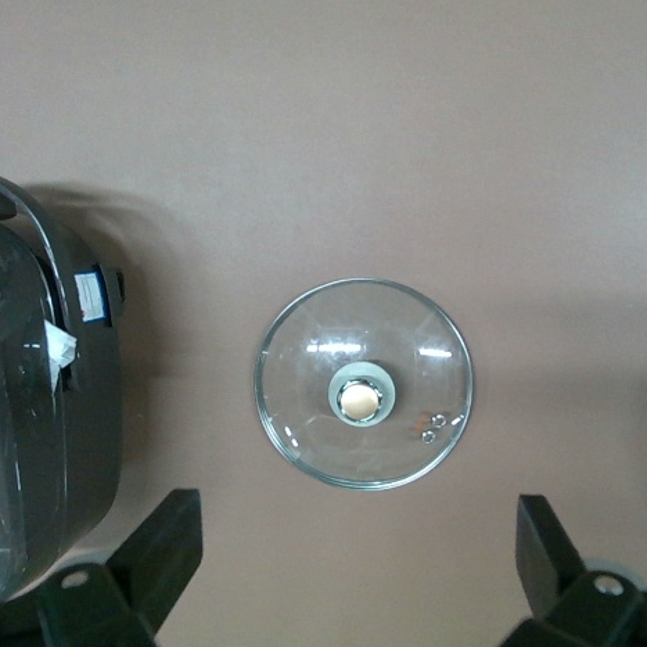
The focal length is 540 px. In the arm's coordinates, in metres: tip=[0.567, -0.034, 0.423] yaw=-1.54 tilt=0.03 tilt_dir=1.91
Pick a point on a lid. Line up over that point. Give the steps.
Lid: at (416, 349)
Going straight down, the gripper lands at: (396, 339)
Error right in the image ≈ 0.022 m
Error up in the image ≈ -0.013 m
Image right, in the arm's axes = (cos(yaw), sin(yaw)) = (cos(-1.54), sin(-1.54)) = (0.031, -1.000)
Image up, in the arm's axes = (-sin(yaw), cos(yaw)) = (1.000, 0.031)
Move = error right * image right + error up * image up = 0.022 * (0.031, -1.000) + (-0.013) * (1.000, 0.031) = (-0.012, -0.022) m
Target = tip + move = (0.567, -0.034) + (-0.012, -0.022) = (0.555, -0.056) m
Distance to move = sqrt((-0.012)^2 + (-0.022)^2) = 0.025 m
Lined up to begin with (within 0.02 m)? 0.025 >= 0.02, so no
